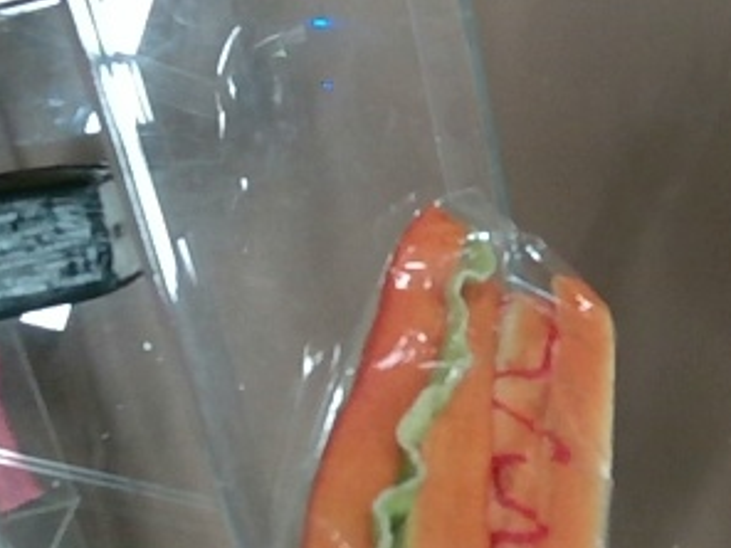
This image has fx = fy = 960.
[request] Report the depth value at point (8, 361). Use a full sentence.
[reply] Point (8, 361) sits 33.5 centimeters from the camera.
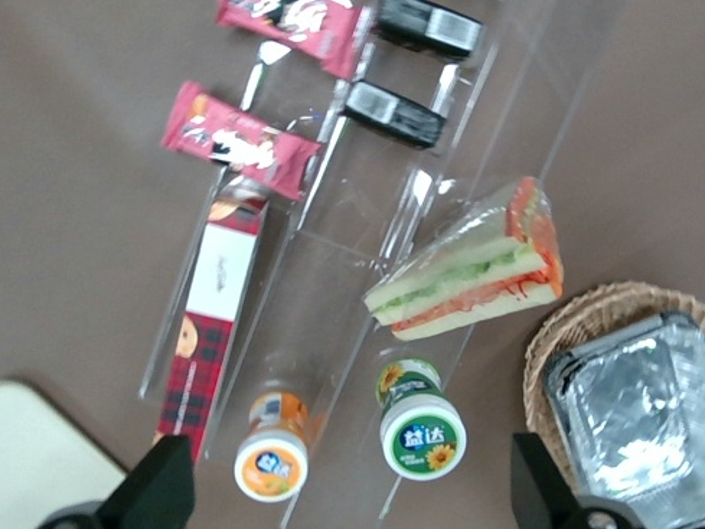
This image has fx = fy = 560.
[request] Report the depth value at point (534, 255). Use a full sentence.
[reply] Point (534, 255) sits 30.2 centimeters from the camera.
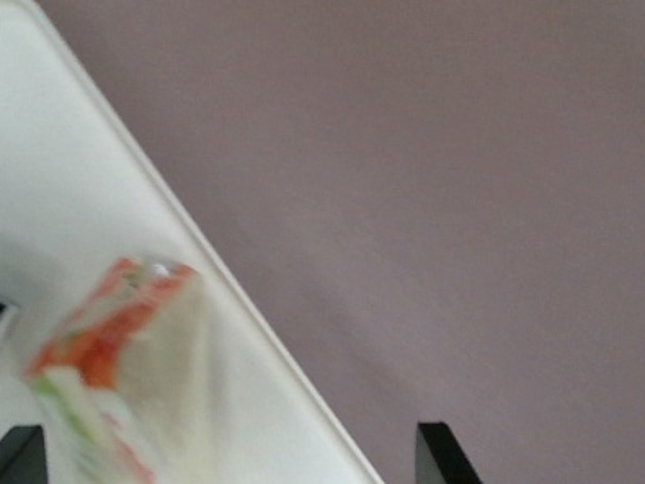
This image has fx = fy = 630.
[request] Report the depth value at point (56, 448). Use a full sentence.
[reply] Point (56, 448) sits 32.7 centimeters from the camera.
